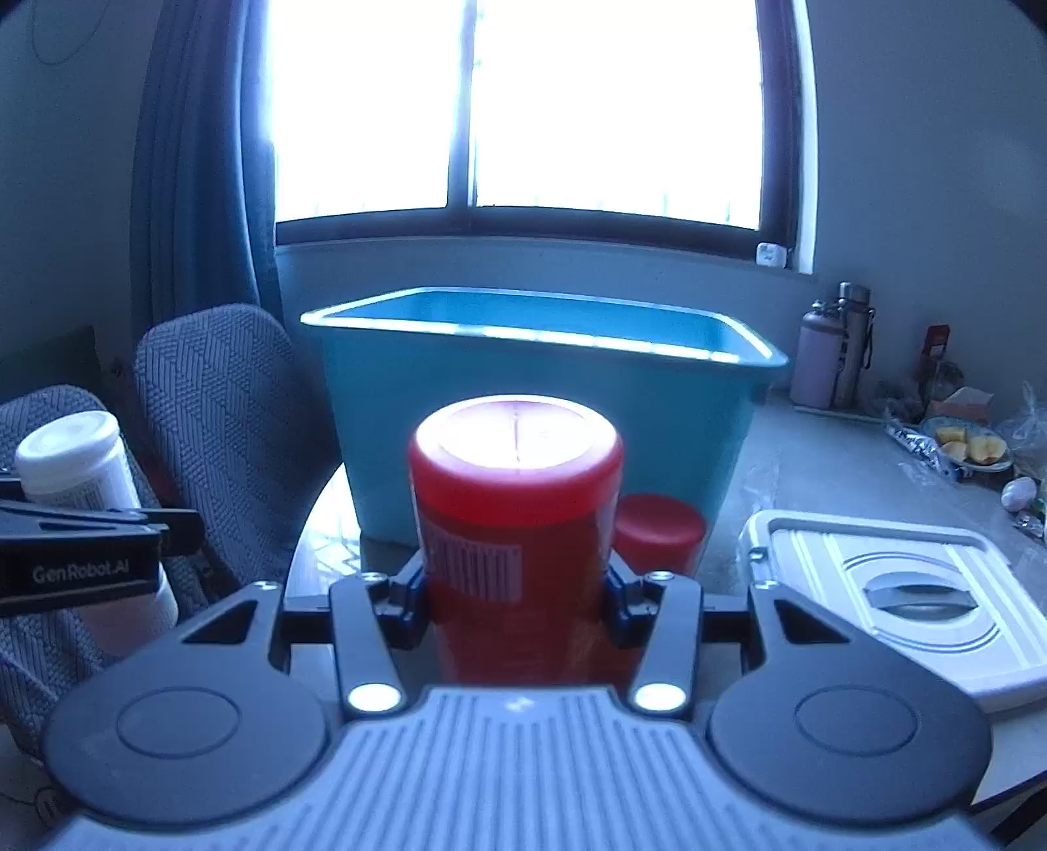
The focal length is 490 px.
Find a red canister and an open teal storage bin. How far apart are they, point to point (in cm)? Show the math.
Red canister: at (514, 525), depth ~ 8.3 cm
Open teal storage bin: at (534, 366), depth ~ 26.5 cm
Gap across the image ~ 5.5 cm
Depth gap = 26.5 - 8.3 = 18.2 cm
Straight-line distance = sqrt(gap across the image**2 + depth gap**2) = sqrt(5.5**2 + 18.2**2) = 19.0 cm
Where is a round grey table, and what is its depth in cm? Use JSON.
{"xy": [824, 470], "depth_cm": 52.9}
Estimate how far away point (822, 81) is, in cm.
62.0
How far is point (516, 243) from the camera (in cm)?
88.5
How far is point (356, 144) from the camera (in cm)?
98.5
